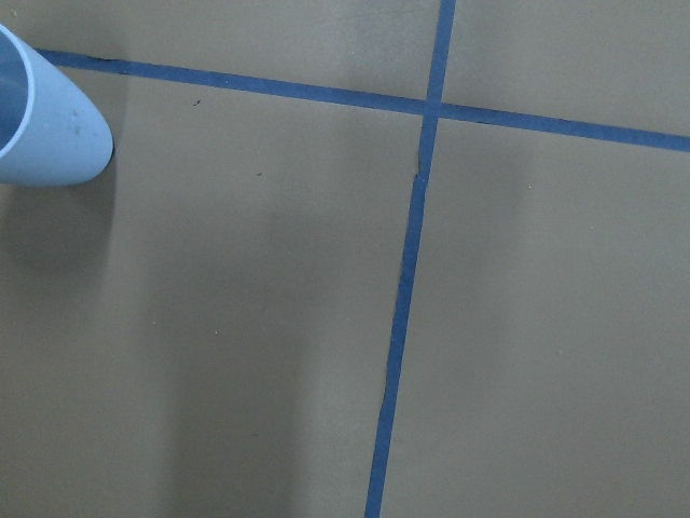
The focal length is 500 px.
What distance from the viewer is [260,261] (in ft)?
1.123

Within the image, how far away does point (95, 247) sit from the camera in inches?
13.54

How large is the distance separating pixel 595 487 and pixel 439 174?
9.37 inches

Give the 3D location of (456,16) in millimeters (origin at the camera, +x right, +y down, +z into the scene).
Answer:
(75, -164, 340)

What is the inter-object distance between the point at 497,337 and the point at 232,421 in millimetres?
190

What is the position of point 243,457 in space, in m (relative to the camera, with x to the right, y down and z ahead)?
(-0.071, 0.137, 0.342)

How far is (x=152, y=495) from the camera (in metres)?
0.343

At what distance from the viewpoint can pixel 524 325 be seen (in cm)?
33.9

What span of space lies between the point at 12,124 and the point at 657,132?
42.7 cm

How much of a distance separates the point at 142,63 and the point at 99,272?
0.147 metres

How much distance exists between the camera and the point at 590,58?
0.339 meters

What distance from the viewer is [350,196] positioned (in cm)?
34.1

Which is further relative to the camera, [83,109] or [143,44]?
[143,44]

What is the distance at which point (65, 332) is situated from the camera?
344 millimetres

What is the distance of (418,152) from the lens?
340mm

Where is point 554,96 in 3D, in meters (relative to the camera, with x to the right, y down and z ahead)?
(0.142, -0.109, 0.339)

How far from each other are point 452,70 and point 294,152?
4.77 inches

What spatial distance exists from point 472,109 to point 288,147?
128 millimetres

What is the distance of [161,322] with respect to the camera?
13.52 inches

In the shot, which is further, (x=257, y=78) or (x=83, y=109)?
(x=257, y=78)
